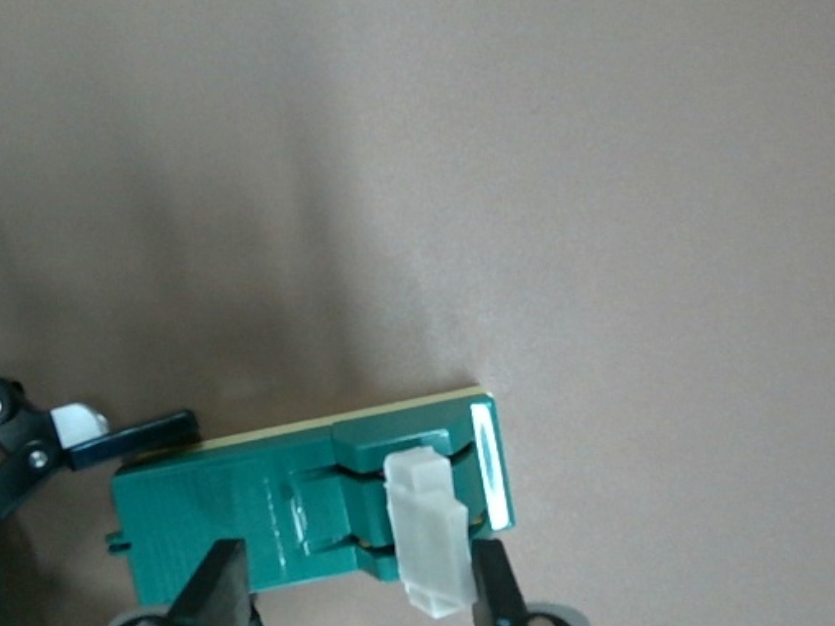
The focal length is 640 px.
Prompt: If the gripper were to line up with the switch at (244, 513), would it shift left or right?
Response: left

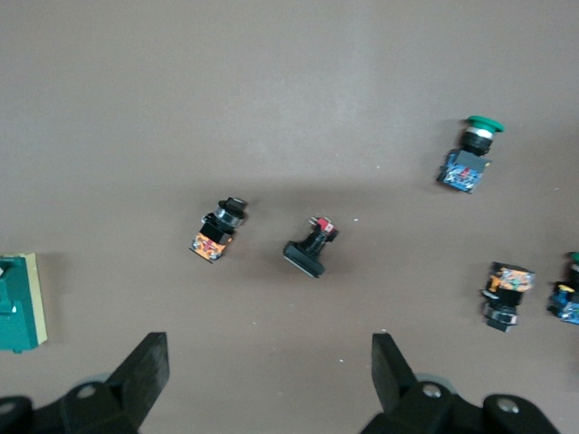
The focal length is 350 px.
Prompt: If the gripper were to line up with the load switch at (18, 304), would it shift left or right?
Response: left

